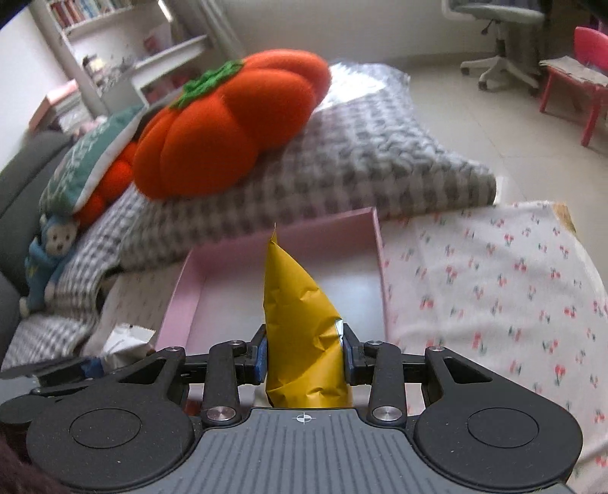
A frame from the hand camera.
The range from the camera to the yellow snack packet located at (300, 323) is 4 inches.
Between the spot at (147, 328) and the spot at (127, 97), the lens is nearest to the spot at (147, 328).
Relative to the camera, the cherry-print cloth located at (494, 289) sits at a depth of 9 inches.
Of the spot at (251, 249) and the spot at (444, 125), the camera is farther from the spot at (444, 125).
The range from the camera to the spot at (186, 121) is 13 inches.
Looking through the camera, the spot at (171, 169) is about 13 inches away.
The segment joining the cherry-print cloth located at (494, 289) and the spot at (444, 125) has a length of 42 inches.
From the lens, the spot at (238, 211) is about 15 inches away.
